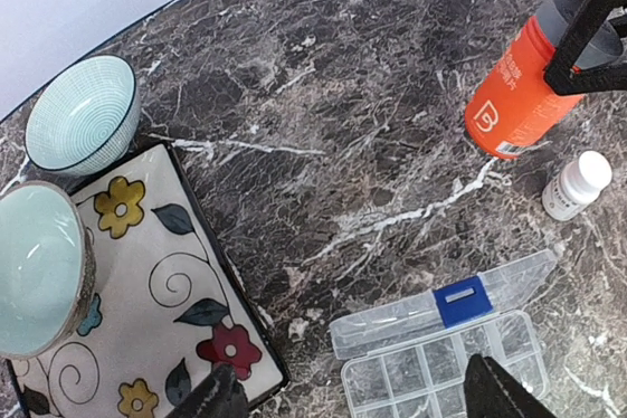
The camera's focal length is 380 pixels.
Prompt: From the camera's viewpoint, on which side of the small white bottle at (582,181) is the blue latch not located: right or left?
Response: right

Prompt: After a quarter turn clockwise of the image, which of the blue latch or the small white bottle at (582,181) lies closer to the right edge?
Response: the small white bottle

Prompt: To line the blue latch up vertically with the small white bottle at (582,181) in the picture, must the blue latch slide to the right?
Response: yes

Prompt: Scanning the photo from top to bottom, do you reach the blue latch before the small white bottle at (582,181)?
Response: no

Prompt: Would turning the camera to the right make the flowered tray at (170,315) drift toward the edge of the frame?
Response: yes

